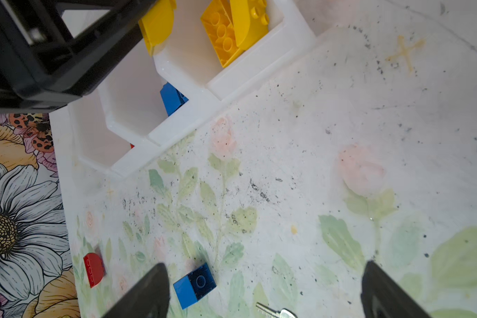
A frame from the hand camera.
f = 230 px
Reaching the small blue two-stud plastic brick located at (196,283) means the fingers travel 8.7 centimeters to the left, 19.1 centimeters down and 12.1 centimeters forward.
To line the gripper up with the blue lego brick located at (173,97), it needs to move 12.2 centimeters to the left.
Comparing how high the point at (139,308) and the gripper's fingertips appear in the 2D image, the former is lower.
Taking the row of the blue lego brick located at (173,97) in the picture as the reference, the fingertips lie below it.
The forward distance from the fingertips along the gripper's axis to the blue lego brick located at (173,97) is 22.9 centimeters.
